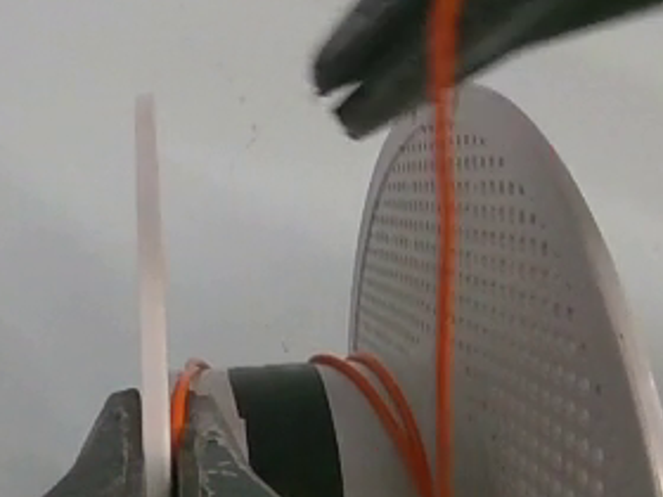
**the depth at the point at (200, 285)?**
Depth: 46.4cm.

**How far away does the point at (607, 379) sit from the point where this was shot?**
Close to 13.9cm.

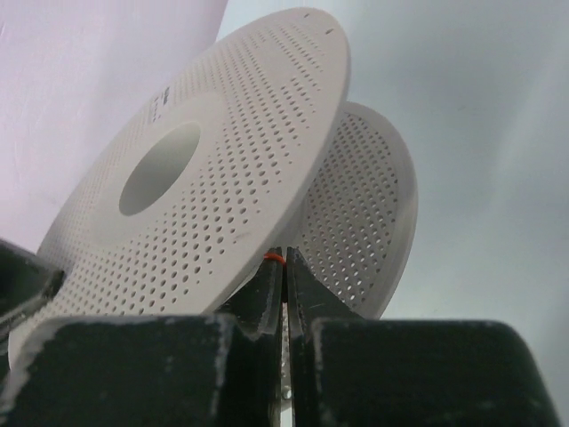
**the depth at the point at (491, 409)?**
Depth: 2.9cm.

**How far away does the point at (417, 334) sit from the point where this was shot?**
Close to 3.3cm.

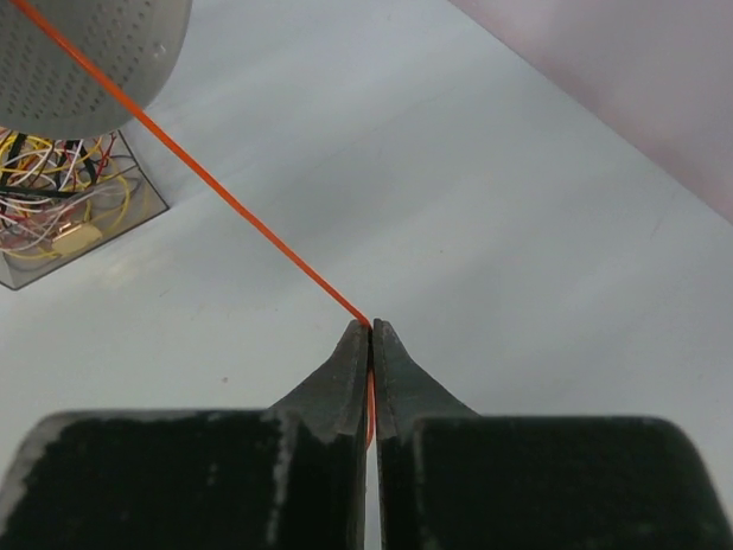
**the depth at the point at (348, 360)?**
Depth: 10.6cm.

**How far away does the point at (461, 97) sit from the point where this was shot?**
Close to 51.2cm.

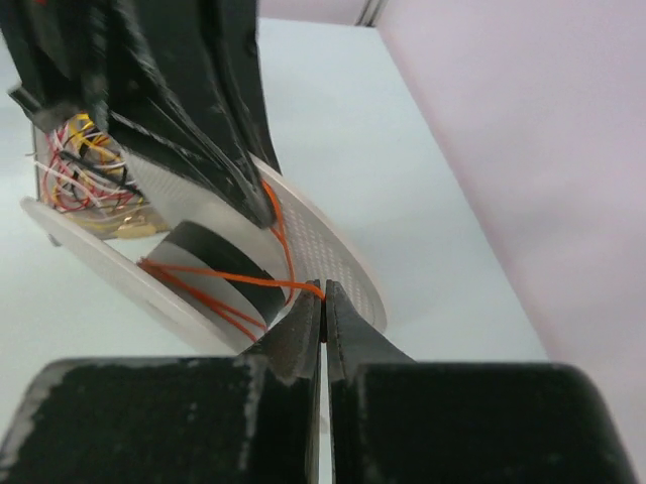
**the depth at the point at (480, 430)?**
Depth: 3.1cm.

**How far away does the point at (266, 355) sit from the point where this was shot?**
Close to 8.0cm.

